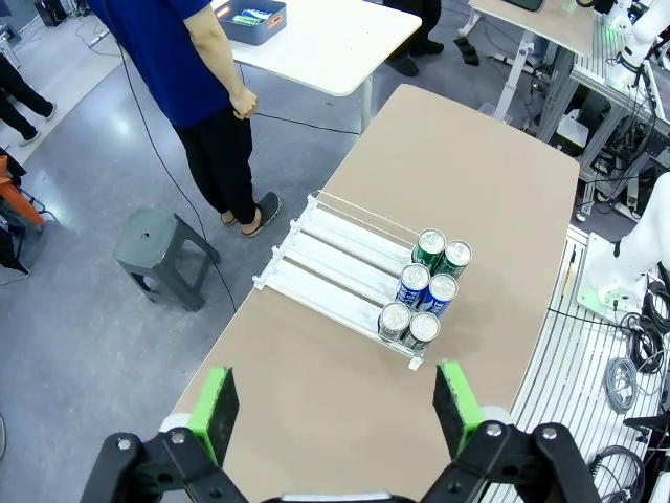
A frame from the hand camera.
Of the rack at (x=330, y=246) and the spot at pixel (x=418, y=315), which is a longer way from the camera? Answer in a sentence. -> The rack at (x=330, y=246) is the farther one.
Does the spot at pixel (x=116, y=93) lie beyond 5 metres of the camera? True or false? -> False
How far is the spot at pixel (x=31, y=315) from where the picture was taken? In m, please. Tell me briefly. -> Depth: 1.66 metres.
How far off is the spot at pixel (x=35, y=330) from whoever took this picture? In m, please. Answer in a sentence. -> I'd estimate 1.62 metres.
